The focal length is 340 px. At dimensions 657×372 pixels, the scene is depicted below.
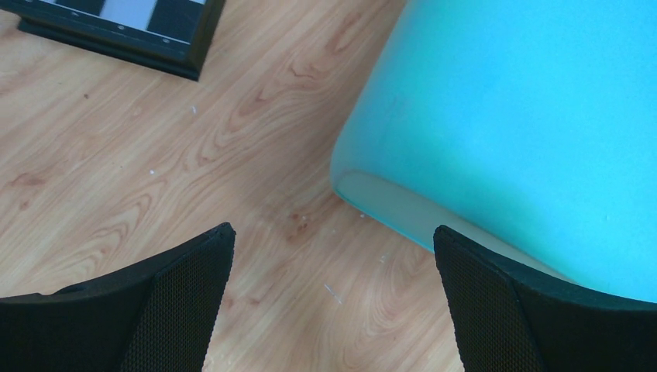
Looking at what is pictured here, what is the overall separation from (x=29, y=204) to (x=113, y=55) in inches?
5.58

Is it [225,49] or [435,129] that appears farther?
[225,49]

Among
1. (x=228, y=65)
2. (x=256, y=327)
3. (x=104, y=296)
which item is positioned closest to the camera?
(x=104, y=296)

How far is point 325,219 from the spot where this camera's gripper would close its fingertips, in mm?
142

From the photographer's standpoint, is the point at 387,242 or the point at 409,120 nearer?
the point at 409,120

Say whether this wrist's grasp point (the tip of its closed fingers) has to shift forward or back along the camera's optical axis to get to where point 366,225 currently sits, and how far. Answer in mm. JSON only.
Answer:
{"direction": "forward", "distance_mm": 144}

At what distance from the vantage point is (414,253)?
0.294 m

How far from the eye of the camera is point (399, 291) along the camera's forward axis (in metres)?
0.289

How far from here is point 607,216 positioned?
0.119 metres

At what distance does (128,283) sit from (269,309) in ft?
0.694

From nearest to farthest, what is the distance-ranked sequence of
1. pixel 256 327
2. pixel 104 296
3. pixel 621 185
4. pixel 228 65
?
pixel 104 296, pixel 621 185, pixel 256 327, pixel 228 65

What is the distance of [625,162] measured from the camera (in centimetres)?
12.1

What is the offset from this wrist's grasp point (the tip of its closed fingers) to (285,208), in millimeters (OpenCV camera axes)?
(-41, -2, 140)

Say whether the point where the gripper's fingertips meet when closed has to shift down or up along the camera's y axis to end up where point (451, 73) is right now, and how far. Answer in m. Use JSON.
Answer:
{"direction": "up", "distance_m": 0.064}

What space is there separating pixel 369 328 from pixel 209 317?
0.630 feet

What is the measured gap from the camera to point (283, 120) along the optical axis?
298mm

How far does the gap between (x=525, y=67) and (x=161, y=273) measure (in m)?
0.141

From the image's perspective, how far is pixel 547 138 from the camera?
0.122 metres

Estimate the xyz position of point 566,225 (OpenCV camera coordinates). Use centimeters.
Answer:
(8.3, 1.3, 11.9)

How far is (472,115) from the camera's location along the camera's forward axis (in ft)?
0.410

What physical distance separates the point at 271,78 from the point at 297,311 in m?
0.205

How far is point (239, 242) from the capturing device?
0.282 m

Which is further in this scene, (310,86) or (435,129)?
(310,86)

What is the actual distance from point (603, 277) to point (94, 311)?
6.04 inches

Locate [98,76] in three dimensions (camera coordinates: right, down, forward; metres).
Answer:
(-0.205, -0.098, 0.288)

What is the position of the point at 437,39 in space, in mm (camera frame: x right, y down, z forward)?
(42, -61, 135)

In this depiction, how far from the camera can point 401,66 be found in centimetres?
14.2
